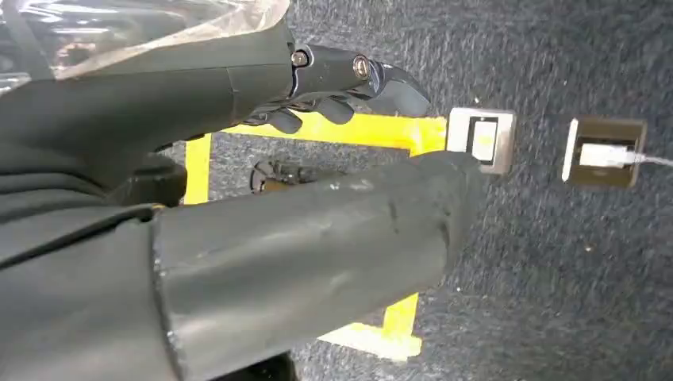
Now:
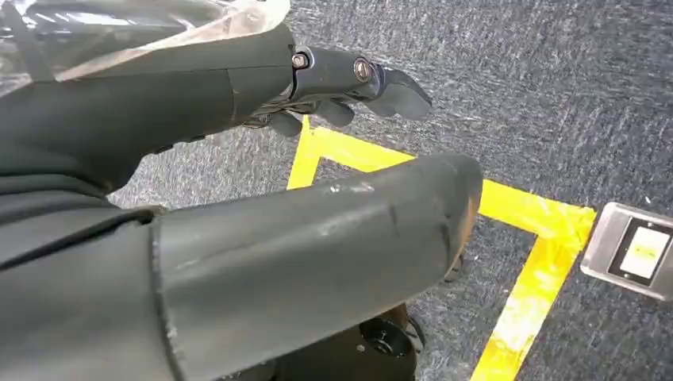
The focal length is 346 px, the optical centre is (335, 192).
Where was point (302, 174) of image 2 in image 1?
[200, 150]
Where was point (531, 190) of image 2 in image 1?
[396, 114]
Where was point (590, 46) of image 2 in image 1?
out of view
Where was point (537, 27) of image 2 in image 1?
out of view
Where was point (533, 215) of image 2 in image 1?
[403, 134]
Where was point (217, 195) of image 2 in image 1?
hidden
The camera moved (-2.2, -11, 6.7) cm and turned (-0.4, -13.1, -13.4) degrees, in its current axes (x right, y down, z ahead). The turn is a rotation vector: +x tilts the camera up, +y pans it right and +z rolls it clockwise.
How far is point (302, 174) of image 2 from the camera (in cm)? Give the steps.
Match in image 1: (200, 150)
Lens distortion: small
Without the rotation = (200, 150) rotated by (0.4, 13.1, 13.4) degrees = (297, 130)
Shift in y = 130 - 174 = -44 px
Pixels from centre = 130 - 192 = -62 px
Depth = (focal length · move down - pixels from centre · move ahead) / shift = (346 · (-11) - (-62) · 6.7) / (-44) = (-3806 - (-415.4)) / (-44) = -3390.6 / (-44) = 77.1 cm
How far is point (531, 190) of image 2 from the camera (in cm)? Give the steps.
Match in image 1: (396, 114)
Lens distortion: small
Without the rotation = (396, 114) rotated by (0.4, 13.1, 13.4) degrees = (501, 133)
Shift in y = 133 - 190 = -57 px
Pixels from centre = 133 - 192 = -59 px
Depth = (focal length · move down - pixels from centre · move ahead) / shift = (346 · (-11) - (-59) · 6.7) / (-57) = (-3806 - (-395.3)) / (-57) = -3410.7 / (-57) = 59.8 cm
